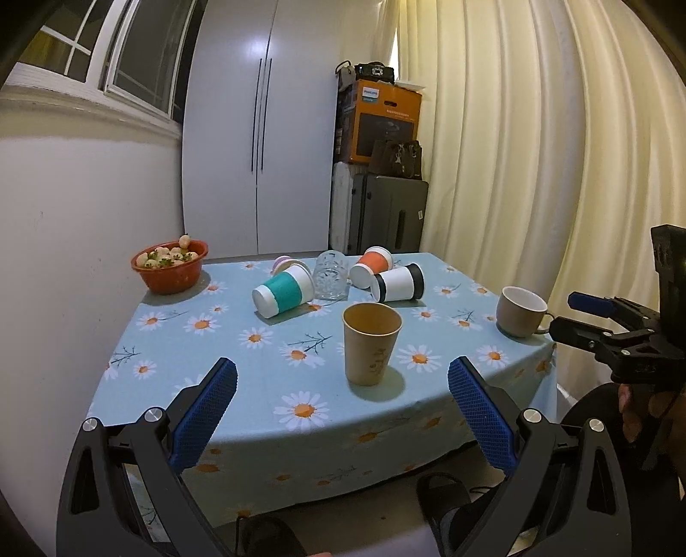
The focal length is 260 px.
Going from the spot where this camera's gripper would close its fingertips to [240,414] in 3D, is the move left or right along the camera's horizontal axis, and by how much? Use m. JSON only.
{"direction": "left", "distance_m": 0.115}

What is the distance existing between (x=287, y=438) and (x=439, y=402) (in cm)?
19.3

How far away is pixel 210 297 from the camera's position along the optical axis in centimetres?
47.7

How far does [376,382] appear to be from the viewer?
0.315 meters

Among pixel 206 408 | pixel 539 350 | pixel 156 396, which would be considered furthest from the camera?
pixel 539 350

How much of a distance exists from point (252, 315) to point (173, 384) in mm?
194

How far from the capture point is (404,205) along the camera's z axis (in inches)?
54.55

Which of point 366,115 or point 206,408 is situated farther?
point 366,115

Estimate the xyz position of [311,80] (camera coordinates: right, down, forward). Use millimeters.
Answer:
(-213, -1337, 1333)

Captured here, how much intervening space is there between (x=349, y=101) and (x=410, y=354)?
5.146ft

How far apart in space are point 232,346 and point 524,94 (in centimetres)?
131.3

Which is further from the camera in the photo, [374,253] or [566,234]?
[566,234]

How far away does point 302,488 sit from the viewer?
0.306 m

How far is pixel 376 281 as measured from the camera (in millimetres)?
491

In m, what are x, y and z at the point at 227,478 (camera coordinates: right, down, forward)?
(-0.144, 0.236, 0.239)

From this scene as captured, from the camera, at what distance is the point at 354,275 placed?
1.826 feet

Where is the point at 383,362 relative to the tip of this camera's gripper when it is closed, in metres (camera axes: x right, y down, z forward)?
(0.047, 0.055, 0.169)

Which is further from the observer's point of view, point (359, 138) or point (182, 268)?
point (359, 138)

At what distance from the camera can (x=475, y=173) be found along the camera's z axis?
1.096m

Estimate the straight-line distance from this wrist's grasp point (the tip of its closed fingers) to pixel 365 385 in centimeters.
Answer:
20.4

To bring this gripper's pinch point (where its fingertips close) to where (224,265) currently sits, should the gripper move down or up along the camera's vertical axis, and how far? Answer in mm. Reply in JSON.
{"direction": "up", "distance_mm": 87}

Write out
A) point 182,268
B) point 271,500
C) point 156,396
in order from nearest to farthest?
point 156,396 < point 271,500 < point 182,268

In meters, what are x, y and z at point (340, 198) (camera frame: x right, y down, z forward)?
(-0.024, -0.579, 1.677)

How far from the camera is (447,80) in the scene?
1.048 metres

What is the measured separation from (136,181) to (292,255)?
1187 mm

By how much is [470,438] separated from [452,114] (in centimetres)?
143.7

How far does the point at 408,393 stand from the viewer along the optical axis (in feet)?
0.997
